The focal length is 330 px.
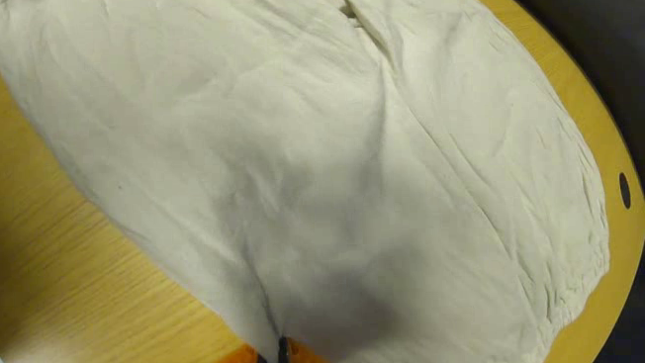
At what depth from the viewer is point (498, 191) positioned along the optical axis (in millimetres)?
192

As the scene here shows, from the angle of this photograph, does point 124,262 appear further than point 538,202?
No

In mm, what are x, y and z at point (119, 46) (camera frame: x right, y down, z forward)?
(-115, -96, 145)

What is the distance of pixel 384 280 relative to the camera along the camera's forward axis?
0.510 ft

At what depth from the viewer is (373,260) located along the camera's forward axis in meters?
0.156

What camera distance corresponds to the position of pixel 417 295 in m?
0.159

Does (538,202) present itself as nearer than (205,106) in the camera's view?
No

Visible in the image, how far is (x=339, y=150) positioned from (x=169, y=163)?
8.5cm

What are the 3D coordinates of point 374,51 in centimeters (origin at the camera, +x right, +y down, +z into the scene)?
(3.6, -9.5, 18.8)

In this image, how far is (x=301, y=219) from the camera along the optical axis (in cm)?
15.1

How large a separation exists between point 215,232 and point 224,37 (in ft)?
0.418

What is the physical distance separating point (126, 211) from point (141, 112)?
59 millimetres

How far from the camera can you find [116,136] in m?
0.136

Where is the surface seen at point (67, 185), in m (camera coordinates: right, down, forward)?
(-0.133, -0.001, 0.128)

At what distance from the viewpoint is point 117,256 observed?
5.06 inches

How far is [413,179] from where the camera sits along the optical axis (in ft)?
0.568

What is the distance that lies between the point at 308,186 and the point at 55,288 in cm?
15.1

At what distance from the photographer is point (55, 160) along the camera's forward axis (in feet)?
0.420

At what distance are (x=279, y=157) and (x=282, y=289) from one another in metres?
0.072

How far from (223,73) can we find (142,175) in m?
0.075
